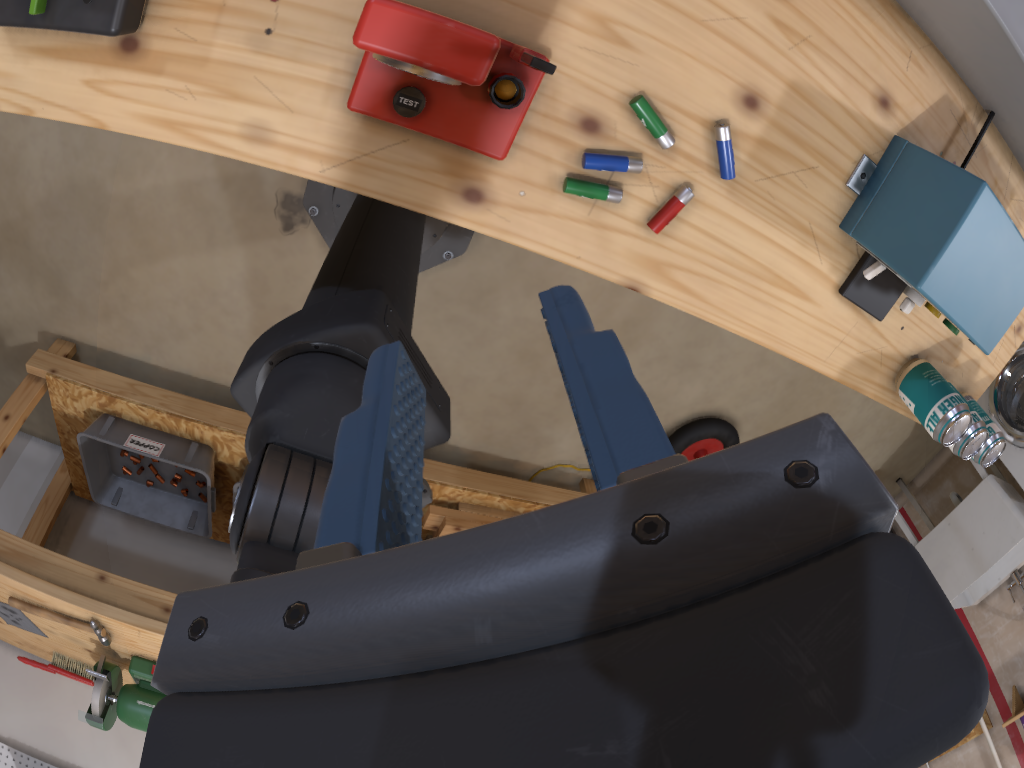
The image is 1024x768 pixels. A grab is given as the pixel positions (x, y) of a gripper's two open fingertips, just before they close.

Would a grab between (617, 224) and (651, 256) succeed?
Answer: No

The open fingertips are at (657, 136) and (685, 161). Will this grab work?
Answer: No

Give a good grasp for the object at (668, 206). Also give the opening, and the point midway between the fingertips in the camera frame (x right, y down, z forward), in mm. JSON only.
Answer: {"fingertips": [[656, 194], [681, 218]], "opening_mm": 35, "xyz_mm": [138, -155, 433]}

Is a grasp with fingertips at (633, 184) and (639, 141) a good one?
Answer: Yes

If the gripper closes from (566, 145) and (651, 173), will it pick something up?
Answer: Yes

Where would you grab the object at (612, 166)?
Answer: [[573, 155], [646, 165]]

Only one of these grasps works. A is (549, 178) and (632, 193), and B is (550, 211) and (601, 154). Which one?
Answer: A

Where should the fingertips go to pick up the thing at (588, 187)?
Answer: [[555, 184], [625, 192]]

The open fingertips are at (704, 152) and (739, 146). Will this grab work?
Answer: Yes

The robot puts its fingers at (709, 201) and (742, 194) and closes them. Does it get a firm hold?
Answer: No

